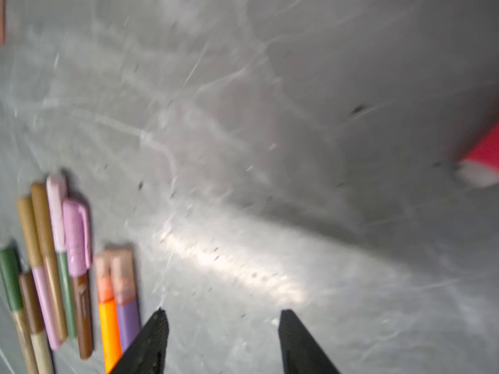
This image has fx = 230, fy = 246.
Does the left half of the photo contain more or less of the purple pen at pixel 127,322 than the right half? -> More.
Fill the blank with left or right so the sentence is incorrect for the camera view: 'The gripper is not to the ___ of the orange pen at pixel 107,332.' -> Right.
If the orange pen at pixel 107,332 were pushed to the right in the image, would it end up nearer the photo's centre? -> Yes.
